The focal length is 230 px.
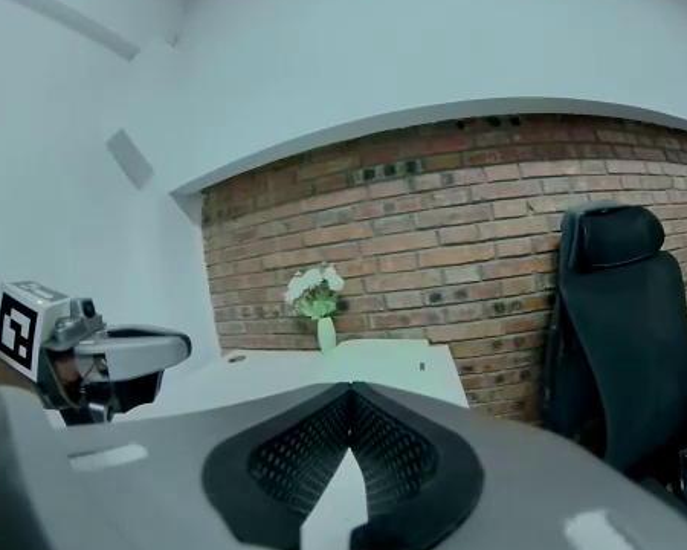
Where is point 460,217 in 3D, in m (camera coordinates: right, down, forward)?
(0.346, -0.170, 0.628)

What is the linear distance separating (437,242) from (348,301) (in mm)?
332

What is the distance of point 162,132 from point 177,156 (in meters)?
0.18

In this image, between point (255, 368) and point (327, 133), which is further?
point (255, 368)

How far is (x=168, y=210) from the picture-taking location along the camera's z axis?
766 millimetres

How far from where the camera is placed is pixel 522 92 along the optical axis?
1.374ft

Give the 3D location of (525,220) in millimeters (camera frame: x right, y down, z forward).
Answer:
(546, -162, 571)

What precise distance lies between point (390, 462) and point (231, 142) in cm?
85.4

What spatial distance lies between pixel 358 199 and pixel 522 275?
1.848 feet

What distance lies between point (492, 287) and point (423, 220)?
29.1cm

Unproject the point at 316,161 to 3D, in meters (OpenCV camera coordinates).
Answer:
(-0.093, -0.389, 0.738)

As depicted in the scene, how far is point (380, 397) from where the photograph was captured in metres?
0.09

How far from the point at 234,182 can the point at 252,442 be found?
979 mm

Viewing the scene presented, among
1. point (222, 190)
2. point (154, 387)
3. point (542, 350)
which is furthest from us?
point (222, 190)

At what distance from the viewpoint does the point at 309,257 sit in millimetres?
769

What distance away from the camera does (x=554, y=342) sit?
0.50 metres

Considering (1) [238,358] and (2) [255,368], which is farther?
(1) [238,358]

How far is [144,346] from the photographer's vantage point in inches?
5.90

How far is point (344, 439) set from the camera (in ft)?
0.31

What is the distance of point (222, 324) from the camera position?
0.90 m

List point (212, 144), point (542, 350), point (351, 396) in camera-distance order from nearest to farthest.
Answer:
point (351, 396) < point (542, 350) < point (212, 144)

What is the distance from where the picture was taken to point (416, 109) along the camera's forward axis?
0.51 m
